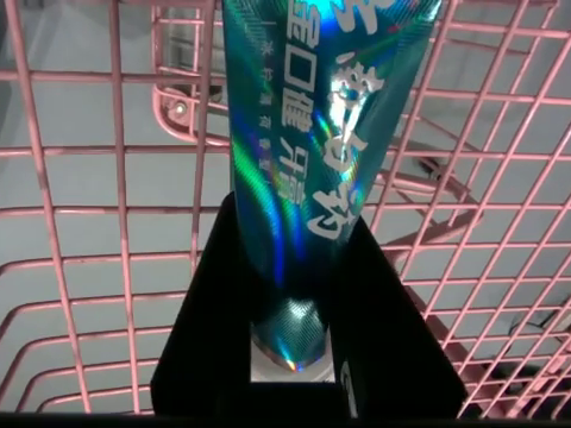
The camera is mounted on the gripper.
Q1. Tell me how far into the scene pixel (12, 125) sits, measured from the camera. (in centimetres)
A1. 69.9 centimetres

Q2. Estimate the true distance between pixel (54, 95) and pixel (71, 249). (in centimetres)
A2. 34.0 centimetres

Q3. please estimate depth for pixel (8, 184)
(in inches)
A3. 29.9 inches

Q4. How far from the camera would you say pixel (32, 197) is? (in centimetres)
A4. 76.9 centimetres

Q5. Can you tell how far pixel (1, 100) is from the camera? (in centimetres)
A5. 66.8 centimetres

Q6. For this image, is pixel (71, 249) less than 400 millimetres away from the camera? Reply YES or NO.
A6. NO

